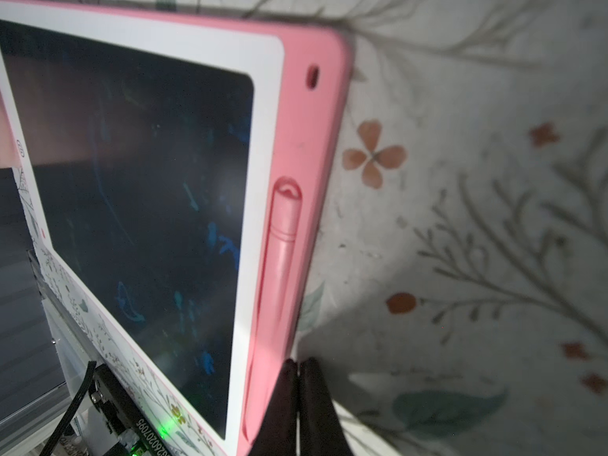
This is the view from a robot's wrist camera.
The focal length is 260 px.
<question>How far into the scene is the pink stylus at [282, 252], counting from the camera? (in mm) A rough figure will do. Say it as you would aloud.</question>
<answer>Seventy-eight millimetres</answer>
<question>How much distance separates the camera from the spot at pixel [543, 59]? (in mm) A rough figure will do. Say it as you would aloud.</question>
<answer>Forty-one millimetres</answer>
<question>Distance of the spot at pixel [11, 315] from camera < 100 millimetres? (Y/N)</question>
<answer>N</answer>
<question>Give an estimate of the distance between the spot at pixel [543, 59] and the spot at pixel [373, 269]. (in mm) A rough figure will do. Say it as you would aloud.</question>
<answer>Forty-eight millimetres</answer>
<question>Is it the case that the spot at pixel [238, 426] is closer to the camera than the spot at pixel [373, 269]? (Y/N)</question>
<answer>N</answer>
